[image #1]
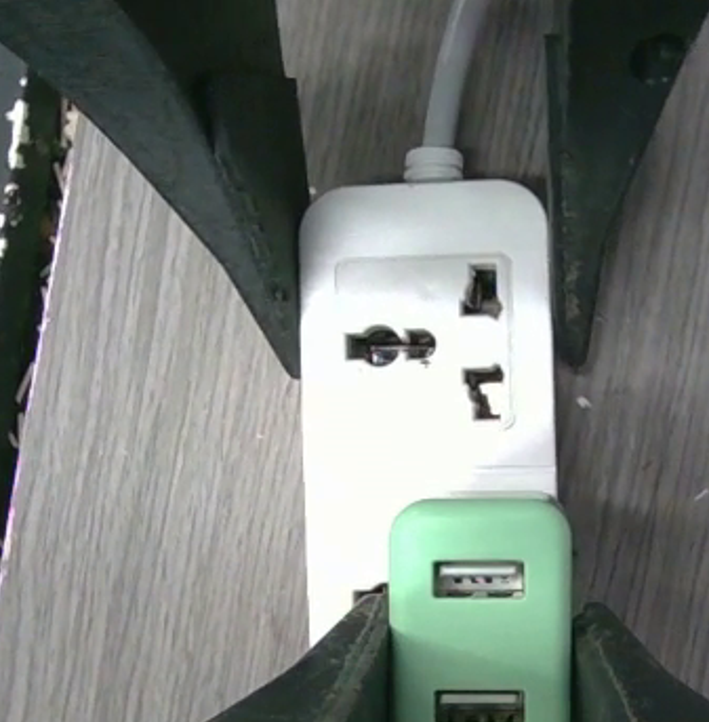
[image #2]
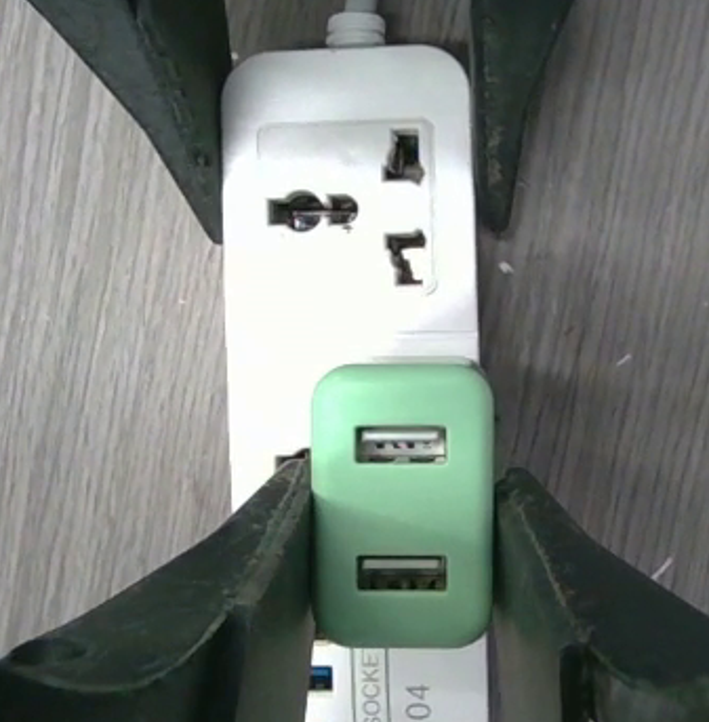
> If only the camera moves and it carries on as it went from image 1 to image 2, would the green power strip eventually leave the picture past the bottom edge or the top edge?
the top edge
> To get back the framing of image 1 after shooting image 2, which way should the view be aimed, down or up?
up
